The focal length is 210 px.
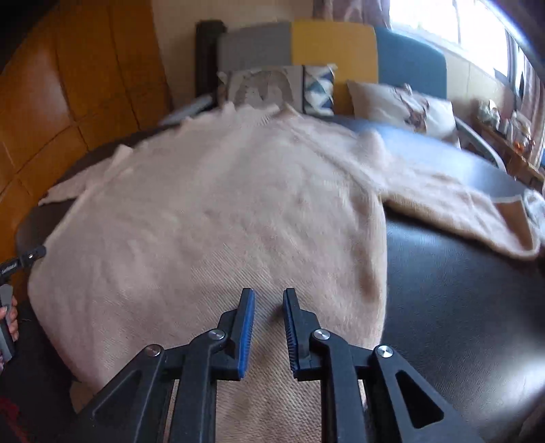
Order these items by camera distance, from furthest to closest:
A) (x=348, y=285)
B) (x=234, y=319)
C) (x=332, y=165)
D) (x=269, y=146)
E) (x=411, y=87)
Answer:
(x=411, y=87)
(x=269, y=146)
(x=332, y=165)
(x=348, y=285)
(x=234, y=319)

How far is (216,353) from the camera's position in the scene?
0.07m

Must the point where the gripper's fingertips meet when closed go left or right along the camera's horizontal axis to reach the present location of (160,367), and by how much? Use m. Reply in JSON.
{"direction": "left", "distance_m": 0.040}

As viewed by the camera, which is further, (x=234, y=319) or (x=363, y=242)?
(x=363, y=242)

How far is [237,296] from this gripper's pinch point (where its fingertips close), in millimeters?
26

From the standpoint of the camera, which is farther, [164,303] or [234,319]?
[164,303]

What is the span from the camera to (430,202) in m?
0.18

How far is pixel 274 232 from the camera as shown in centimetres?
17.6

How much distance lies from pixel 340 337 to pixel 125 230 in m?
0.23

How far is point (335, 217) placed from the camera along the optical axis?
0.18m

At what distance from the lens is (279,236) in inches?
6.79

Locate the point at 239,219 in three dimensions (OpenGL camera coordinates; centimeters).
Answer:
(-2.7, 1.5, -19.0)

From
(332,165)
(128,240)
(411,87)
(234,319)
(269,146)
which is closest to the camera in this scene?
(234,319)

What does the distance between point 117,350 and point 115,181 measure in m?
0.29

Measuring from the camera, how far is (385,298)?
0.13m

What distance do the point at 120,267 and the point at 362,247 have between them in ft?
0.72

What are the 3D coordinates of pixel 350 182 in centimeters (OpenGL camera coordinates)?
(9.2, 6.0, -21.5)

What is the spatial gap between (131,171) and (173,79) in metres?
1.21

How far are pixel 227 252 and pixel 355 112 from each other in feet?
2.61

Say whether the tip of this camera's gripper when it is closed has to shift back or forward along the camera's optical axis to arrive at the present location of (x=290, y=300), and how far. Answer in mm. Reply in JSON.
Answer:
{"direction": "back", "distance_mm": 24}

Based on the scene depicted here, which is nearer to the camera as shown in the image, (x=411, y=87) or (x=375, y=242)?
(x=375, y=242)

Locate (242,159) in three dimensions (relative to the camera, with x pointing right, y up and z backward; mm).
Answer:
(-36, 102, -263)

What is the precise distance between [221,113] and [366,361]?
0.47 metres

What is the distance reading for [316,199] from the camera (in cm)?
20.0

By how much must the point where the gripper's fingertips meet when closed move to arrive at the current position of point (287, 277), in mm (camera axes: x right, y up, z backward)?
(12, 7, -16)

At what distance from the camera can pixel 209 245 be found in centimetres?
17.2

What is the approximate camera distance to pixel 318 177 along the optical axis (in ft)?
0.74
